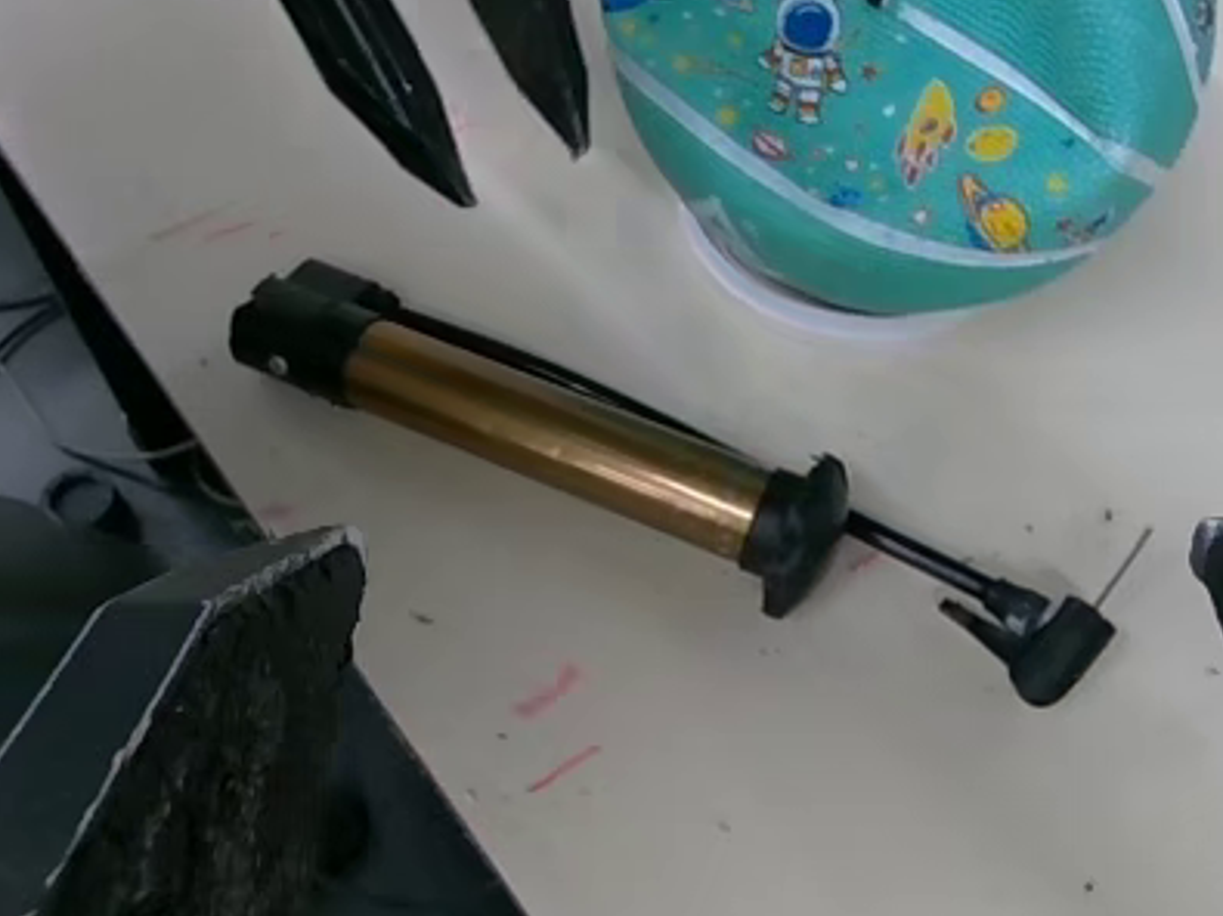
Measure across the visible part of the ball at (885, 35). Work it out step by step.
True size ≈ 16.2 cm
Edges: (605, 35), (1215, 35)
Size in the image = 1215 - 605 = 610 px
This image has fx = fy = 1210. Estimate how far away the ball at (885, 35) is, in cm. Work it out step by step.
Depth = focal length · true size / size in the image = 1210 · 16.2 / 610 = 32.1 cm
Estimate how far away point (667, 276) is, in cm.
39.5
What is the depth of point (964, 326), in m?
0.39
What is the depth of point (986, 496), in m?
0.36
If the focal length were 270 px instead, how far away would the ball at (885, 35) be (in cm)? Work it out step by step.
Depth = focal length · true size / size in the image = 270 · 16.2 / 610 = 7.2 cm
